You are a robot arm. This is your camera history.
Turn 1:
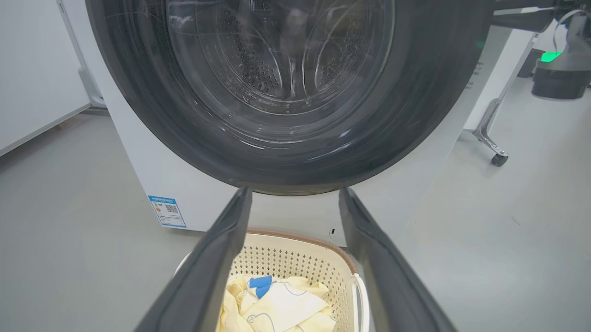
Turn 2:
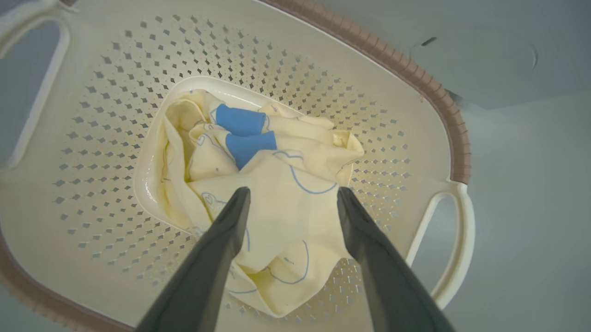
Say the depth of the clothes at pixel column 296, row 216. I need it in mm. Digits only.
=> 146
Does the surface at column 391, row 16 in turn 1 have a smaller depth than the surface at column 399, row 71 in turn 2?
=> No
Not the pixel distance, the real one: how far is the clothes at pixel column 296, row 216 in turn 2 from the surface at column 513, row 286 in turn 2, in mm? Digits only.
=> 470
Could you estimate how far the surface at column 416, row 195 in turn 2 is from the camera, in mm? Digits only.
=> 171
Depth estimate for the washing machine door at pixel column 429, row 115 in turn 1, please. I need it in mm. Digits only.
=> 290
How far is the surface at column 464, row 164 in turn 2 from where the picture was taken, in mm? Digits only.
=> 149
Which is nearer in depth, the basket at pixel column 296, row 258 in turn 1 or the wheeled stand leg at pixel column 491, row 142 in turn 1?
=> basket
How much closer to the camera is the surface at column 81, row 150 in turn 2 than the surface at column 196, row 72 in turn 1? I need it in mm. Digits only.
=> 169
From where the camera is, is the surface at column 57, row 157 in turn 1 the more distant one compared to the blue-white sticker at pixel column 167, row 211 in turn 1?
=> Yes
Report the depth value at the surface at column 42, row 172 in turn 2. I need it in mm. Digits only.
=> 152
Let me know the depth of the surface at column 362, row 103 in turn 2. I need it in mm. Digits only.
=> 199
